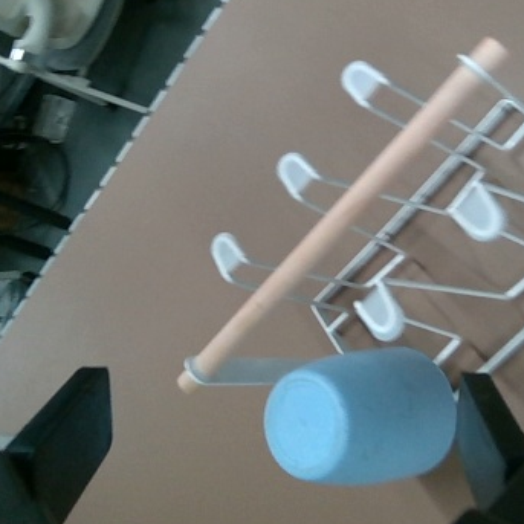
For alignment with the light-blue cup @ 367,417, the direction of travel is right.
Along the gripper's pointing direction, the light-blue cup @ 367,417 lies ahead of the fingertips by 122 mm.
